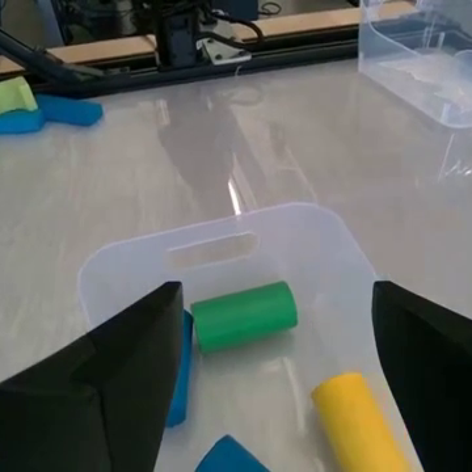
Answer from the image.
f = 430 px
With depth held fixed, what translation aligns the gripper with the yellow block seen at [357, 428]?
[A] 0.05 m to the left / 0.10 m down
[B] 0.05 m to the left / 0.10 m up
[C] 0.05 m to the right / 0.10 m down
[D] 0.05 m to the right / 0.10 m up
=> C
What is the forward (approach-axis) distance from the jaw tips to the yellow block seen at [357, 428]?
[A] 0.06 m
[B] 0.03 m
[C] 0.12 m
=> A
